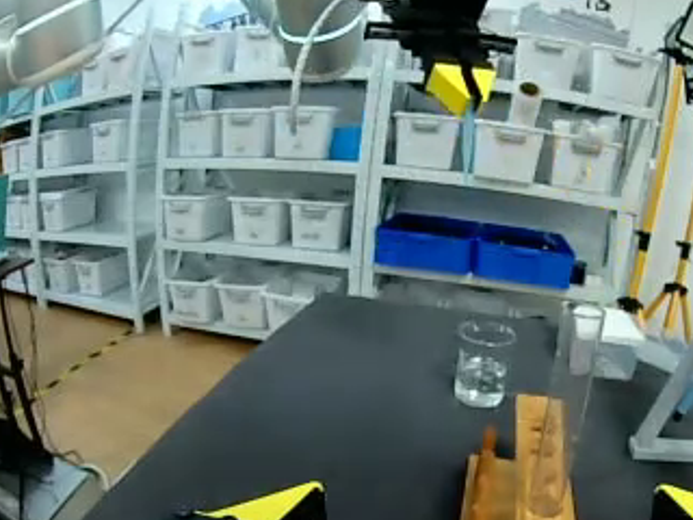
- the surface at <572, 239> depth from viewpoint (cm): 222.2
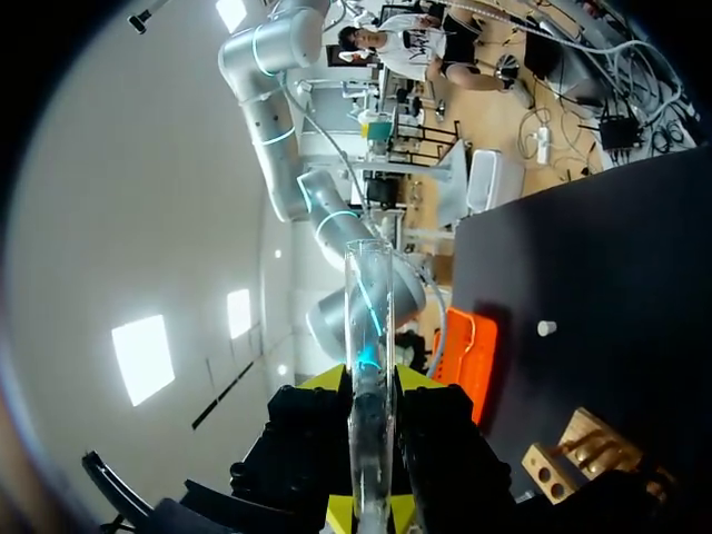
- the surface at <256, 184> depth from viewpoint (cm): 325.3
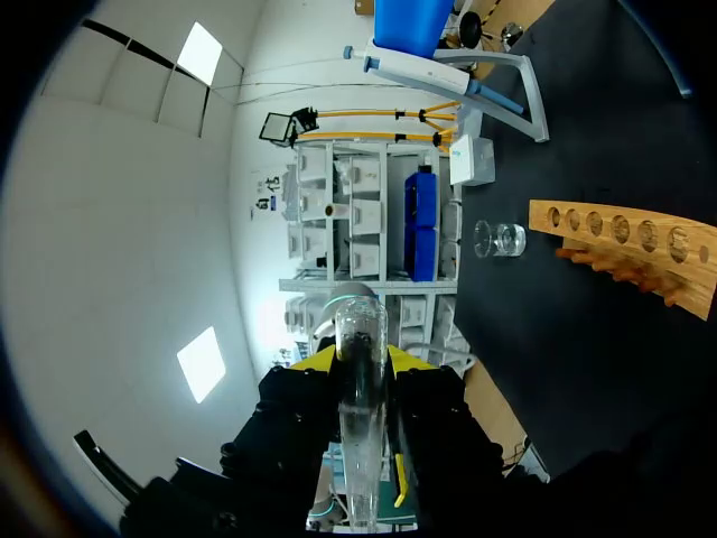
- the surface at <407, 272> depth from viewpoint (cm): 224.6
